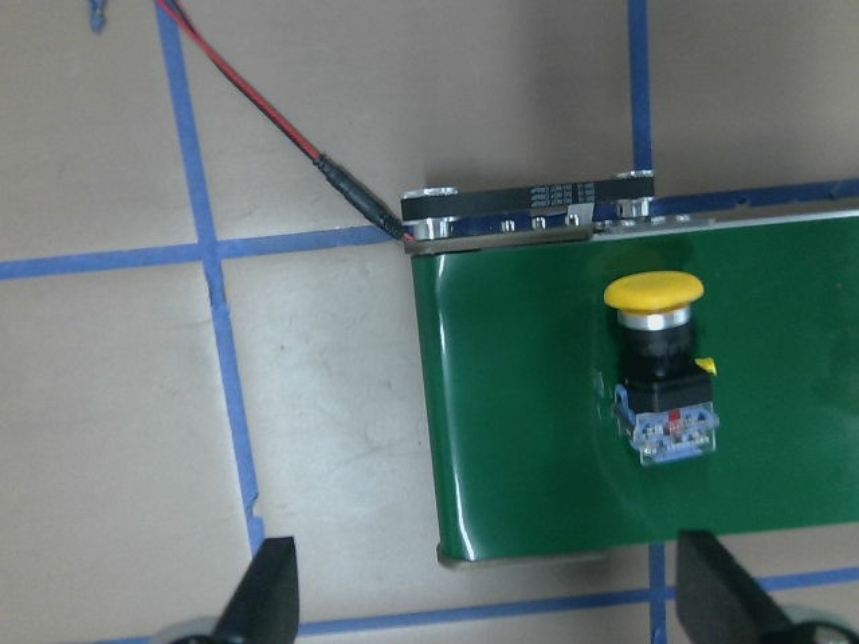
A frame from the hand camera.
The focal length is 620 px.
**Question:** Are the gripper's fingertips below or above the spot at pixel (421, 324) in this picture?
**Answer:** below

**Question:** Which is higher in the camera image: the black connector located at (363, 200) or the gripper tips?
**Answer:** the black connector located at (363, 200)

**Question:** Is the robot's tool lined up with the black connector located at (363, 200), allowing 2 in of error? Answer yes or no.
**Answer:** no

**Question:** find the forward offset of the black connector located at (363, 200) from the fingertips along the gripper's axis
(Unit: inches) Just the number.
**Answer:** 7.2

